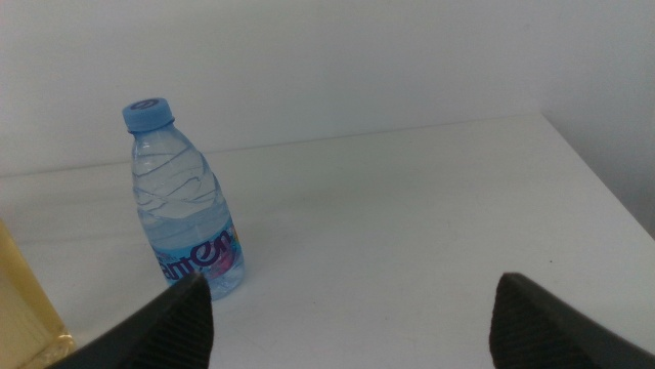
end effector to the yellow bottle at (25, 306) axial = 0.17 m.
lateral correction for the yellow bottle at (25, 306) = Left: 0.22 m.
